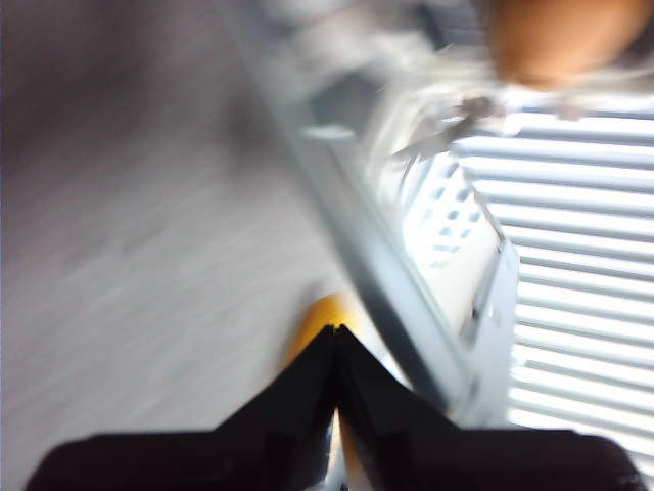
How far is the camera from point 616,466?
5.2 centimetres

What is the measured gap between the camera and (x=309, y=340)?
1.019ft

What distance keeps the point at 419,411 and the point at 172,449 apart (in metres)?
0.045

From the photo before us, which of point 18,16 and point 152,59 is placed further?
point 152,59

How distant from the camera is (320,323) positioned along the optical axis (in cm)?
31.4

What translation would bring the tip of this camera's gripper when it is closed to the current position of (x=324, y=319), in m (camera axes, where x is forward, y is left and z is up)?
(0.193, 0.008, -0.020)

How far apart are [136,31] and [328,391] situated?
0.131m

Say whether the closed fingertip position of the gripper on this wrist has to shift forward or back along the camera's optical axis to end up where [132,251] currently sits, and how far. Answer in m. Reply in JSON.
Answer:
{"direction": "forward", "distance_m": 0.044}

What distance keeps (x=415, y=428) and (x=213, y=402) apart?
7.56 inches

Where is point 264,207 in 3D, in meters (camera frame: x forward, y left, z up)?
(0.250, 0.038, 0.021)

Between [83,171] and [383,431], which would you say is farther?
[83,171]

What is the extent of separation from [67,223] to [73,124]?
0.030 metres

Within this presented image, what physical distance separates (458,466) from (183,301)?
17.0 centimetres

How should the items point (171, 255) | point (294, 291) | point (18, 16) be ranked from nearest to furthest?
point (18, 16) < point (171, 255) < point (294, 291)

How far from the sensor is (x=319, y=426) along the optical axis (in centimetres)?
9.5

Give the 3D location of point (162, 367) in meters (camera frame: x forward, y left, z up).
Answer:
(0.201, 0.074, -0.052)

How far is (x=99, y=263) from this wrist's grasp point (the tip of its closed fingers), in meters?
0.089

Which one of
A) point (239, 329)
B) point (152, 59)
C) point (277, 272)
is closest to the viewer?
point (152, 59)

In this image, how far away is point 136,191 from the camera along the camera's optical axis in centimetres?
16.4

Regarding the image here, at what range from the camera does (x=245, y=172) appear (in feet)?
0.752

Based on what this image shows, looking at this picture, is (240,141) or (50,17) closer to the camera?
(50,17)

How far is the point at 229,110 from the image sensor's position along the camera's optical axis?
21.0 centimetres

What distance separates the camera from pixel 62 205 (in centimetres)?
13.9

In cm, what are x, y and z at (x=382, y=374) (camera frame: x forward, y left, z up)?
(9.8, -1.0, -2.7)

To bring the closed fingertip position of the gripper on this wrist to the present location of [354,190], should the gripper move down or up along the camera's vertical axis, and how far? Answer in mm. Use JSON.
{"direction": "up", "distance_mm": 53}

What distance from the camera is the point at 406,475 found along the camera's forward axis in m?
0.052

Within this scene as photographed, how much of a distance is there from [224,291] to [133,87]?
0.351ft
